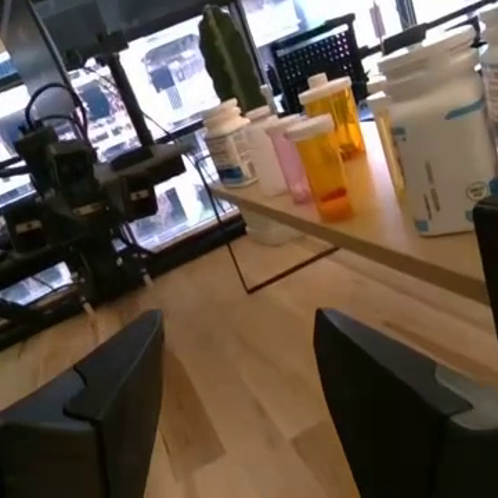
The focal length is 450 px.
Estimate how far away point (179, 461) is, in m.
0.351
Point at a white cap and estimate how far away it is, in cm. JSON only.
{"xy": [313, 126], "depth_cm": 25.5}
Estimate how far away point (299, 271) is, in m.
0.583
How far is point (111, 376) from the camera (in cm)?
7.0
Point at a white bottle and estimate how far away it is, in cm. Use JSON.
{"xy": [446, 147], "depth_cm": 18.5}
